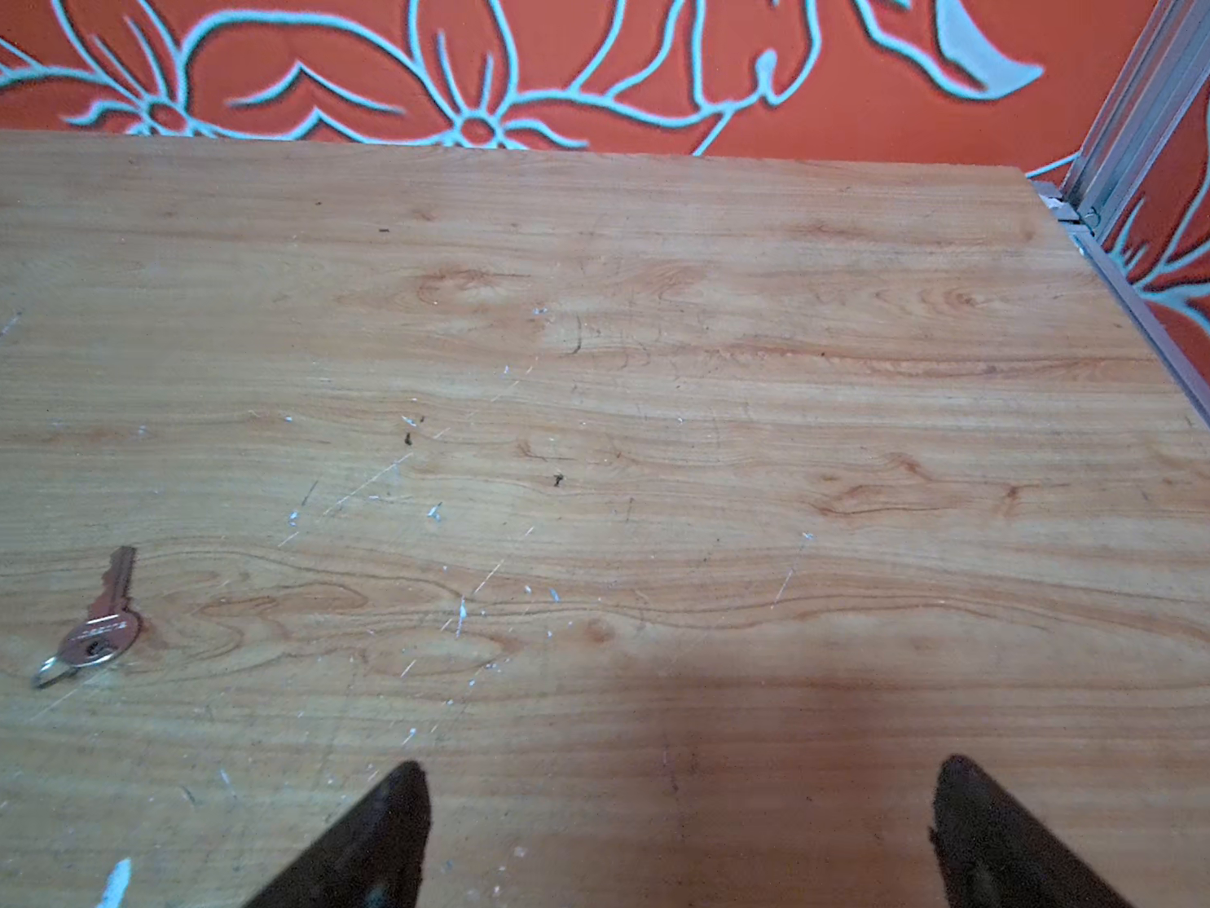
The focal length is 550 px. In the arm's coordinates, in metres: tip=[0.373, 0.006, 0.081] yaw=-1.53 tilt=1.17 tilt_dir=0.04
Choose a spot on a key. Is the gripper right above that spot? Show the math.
Key: pixel (112, 626)
Going straight down, the gripper lands at: (676, 852)
Offset right in the picture: about -0.185 m
Offset up in the picture: about 0.060 m
Picture right, in the arm's axes = (cos(yaw), sin(yaw)) = (cos(-1.53), sin(-1.53)) = (0.041, -0.999)
Picture up, in the arm's axes = (-sin(yaw), cos(yaw)) = (0.999, 0.041)
Move = offset right * picture right + offset up * picture up = -0.185 * (0.041, -0.999) + 0.060 * (0.999, 0.041) = (0.052, 0.187) m
Goal = tip + move = (0.373, 0.006) + (0.052, 0.187) = (0.425, 0.193) m
Distance to move = sqrt(0.052^2 + 0.187^2) = 0.194 m
Lined up (within 0.02 m)? 0.194 >= 0.02, so no
